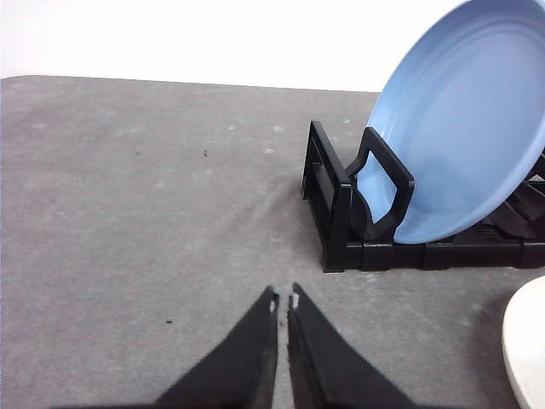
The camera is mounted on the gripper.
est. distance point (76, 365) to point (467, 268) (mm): 290
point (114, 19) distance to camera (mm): 637
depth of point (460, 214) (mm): 264
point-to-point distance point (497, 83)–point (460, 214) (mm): 98
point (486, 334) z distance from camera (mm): 265
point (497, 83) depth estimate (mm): 276
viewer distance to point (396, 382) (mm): 229
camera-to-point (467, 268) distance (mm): 321
